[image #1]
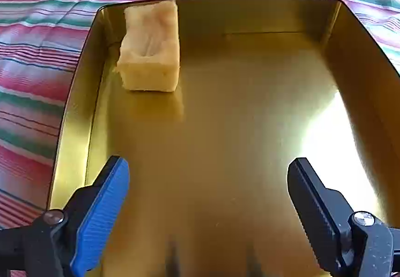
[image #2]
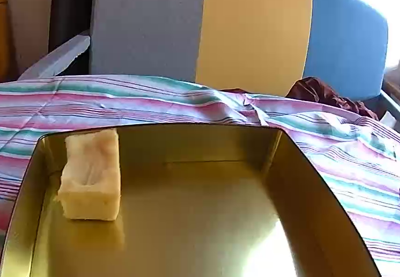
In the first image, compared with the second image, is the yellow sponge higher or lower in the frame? higher
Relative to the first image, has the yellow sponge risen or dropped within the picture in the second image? dropped
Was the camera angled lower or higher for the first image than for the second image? lower
